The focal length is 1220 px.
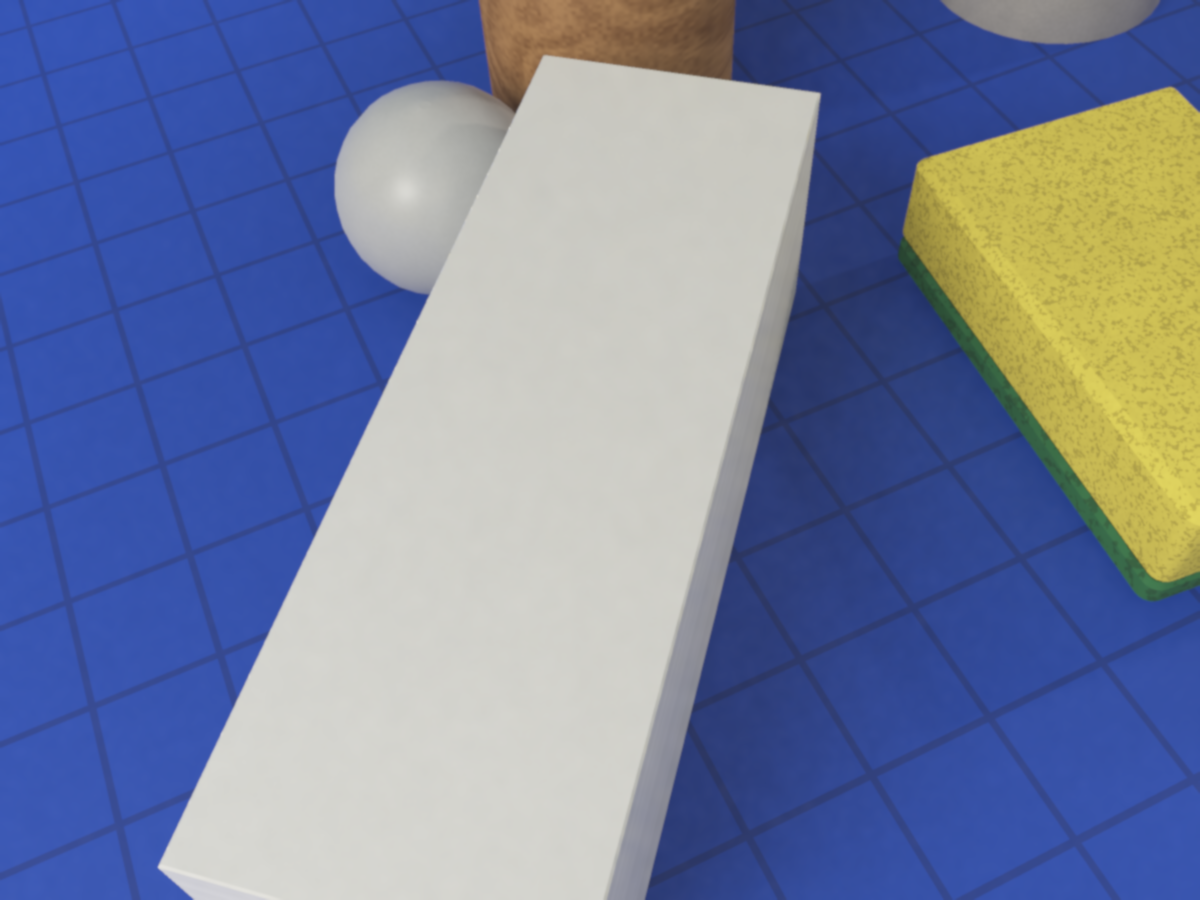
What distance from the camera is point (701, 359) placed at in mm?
181

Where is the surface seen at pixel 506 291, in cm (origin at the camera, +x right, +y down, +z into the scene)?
(-1.5, -2.5, 19.0)

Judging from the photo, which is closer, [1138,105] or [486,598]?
[486,598]

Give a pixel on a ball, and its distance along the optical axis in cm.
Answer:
(416, 176), 22.7 cm

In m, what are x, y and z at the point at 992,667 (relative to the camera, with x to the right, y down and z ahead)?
(0.066, 0.037, 0.206)

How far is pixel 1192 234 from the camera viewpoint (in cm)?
22.4

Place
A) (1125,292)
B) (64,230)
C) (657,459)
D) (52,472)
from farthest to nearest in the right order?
(64,230) > (52,472) > (1125,292) > (657,459)

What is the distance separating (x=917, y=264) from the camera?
0.829ft

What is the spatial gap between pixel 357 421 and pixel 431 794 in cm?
11.2

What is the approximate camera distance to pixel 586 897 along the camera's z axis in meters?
0.136

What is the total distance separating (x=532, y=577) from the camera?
0.526ft

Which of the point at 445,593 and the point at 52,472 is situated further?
the point at 52,472

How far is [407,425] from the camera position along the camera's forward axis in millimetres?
176

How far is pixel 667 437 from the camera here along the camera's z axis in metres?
0.173

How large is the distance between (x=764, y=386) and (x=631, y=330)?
0.149 feet

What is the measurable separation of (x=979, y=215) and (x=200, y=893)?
175 millimetres

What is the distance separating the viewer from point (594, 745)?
0.481 feet
